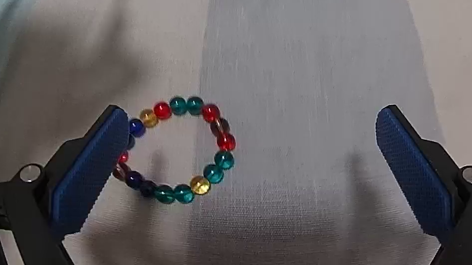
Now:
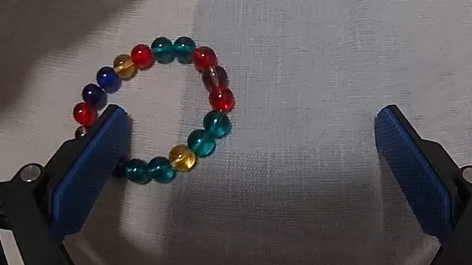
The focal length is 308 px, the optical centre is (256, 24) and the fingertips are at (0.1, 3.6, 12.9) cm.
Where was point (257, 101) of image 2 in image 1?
[251, 143]
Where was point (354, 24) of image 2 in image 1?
[326, 80]
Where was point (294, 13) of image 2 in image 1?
[278, 73]
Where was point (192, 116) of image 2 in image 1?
[203, 154]
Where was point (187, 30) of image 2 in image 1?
[194, 89]
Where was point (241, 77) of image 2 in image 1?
[239, 126]
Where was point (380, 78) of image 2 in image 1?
[346, 123]
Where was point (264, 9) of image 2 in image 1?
[254, 71]
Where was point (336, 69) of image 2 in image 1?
[312, 118]
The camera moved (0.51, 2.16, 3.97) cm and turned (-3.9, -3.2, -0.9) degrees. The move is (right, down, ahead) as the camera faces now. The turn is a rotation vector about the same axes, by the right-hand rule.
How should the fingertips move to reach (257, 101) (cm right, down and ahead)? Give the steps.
In image 1: (251, 143)
Lens distortion: too large to triangulate
Depth by eye ≈ 11.7 cm
Right of the camera = (x - centre x) · depth / focal length = (257 - 256) · 11.7 / 308 = 0.0 cm
Down from the camera = (y - centre y) · depth / focal length = (101 - 24) · 11.7 / 308 = 2.9 cm
Offset = (right, down, depth) - fingertips = (0.0, 2.9, 11.7) - (0.1, 3.6, 12.9) = (-0.1, -0.7, -1.2) cm
Would the fingertips close on that exact spot? yes
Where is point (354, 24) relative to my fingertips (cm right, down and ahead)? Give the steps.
In image 1: (326, 80)
Lens distortion: small
Corrected for the turn = (326, 80) rotated by (3.9, 3.2, 0.9) degrees = (343, 60)
Disparity in y = 60 - 24 = 36 px
Pixels from centre = 60 - 24 = 36 px
Depth = (focal length · move down - pixels from centre · move ahead) / disparity = (308 · 2.16 - 36 · 3.97) / 36 = (665.28 - 142.92) / 36 = 522.36 / 36 = 14.5 cm
Right of the camera ≈ 4.8 cm
Down from the camera ≈ 0.0 cm
Offset = (right, down, depth) - fingertips = (4.8, 0.0, 14.5) - (0.1, 3.6, 12.9) = (4.7, -3.6, 1.6) cm
Would the fingertips close on that exact spot? no
